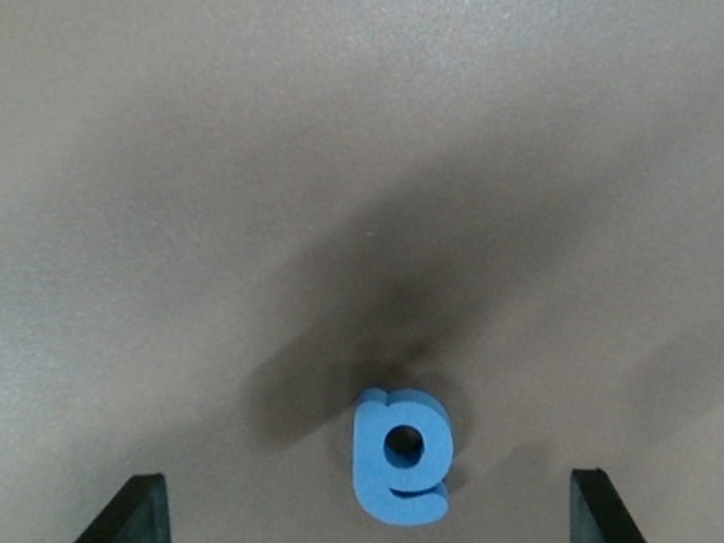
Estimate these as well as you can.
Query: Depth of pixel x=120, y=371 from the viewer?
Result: 0.167 m from the camera.
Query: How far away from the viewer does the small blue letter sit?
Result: Around 0.157 m.
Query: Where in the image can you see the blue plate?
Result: I'd need a view that shows the blue plate, and this one doesn't.
